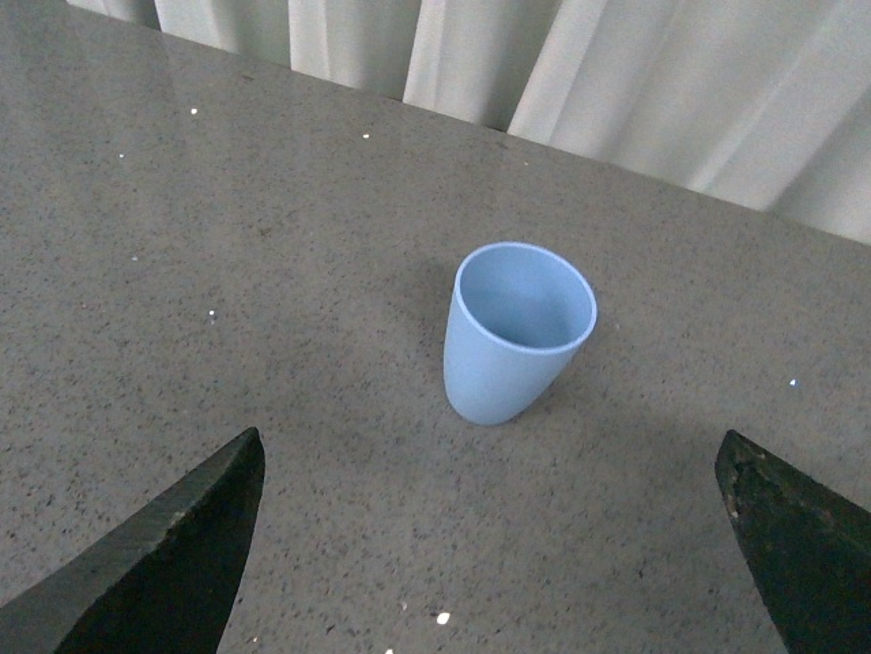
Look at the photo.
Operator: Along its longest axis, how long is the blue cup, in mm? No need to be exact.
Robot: About 112 millimetres
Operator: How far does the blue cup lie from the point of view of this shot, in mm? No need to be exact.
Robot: About 350 millimetres
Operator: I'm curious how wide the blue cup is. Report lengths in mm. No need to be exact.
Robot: About 69 millimetres
